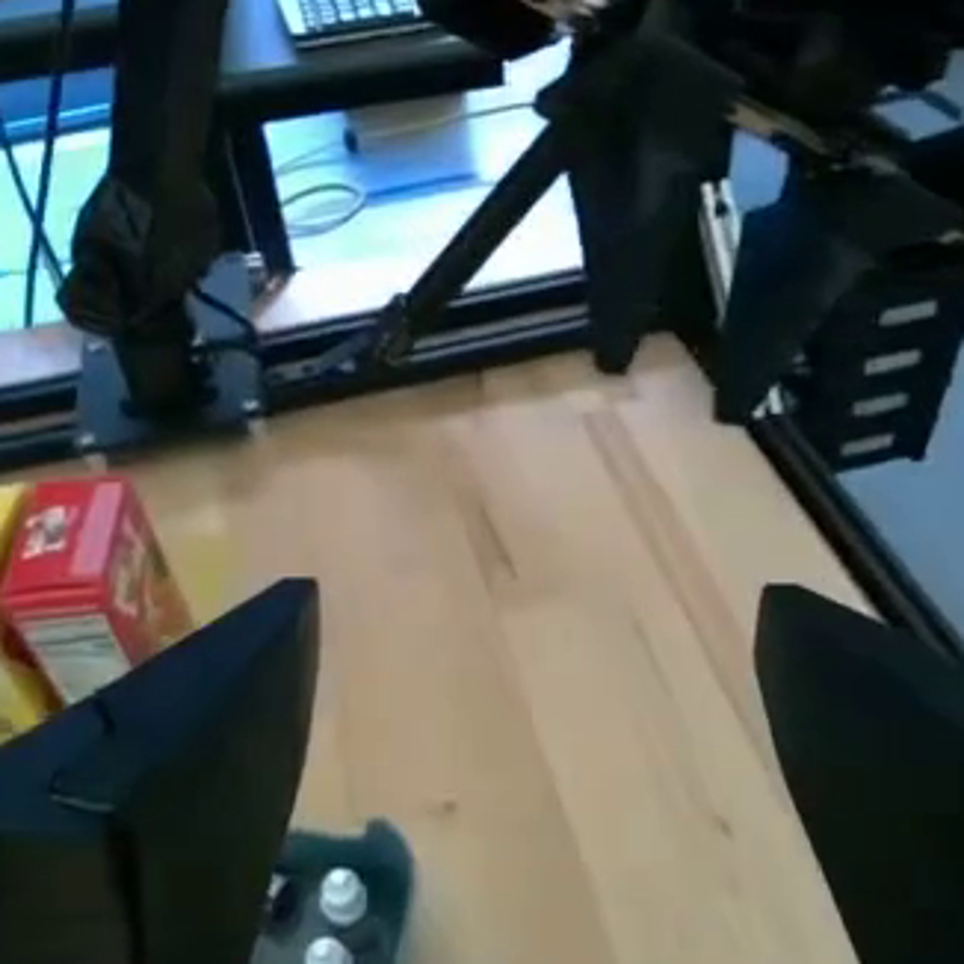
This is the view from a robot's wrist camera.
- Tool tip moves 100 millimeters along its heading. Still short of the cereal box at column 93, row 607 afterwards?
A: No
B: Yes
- B
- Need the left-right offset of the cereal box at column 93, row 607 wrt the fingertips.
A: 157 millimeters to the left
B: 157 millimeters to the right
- A
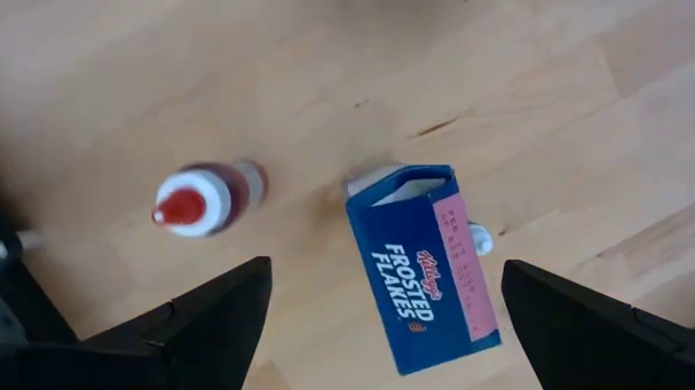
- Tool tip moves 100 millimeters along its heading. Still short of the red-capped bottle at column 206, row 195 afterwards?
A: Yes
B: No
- B
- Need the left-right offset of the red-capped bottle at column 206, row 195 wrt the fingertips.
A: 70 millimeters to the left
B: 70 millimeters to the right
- A
